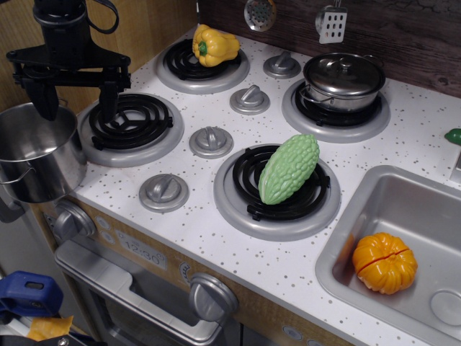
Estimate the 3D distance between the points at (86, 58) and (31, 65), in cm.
5.0
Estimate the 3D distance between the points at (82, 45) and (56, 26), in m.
0.032
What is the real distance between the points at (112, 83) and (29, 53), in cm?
7.4
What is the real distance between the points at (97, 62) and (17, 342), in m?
0.231
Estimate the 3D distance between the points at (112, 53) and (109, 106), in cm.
4.8
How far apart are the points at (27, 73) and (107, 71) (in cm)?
6.8
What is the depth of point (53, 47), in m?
0.357
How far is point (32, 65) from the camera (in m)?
0.384
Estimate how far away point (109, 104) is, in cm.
40.5
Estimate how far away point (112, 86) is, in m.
0.388
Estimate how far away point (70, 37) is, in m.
0.352
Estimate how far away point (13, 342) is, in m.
0.256
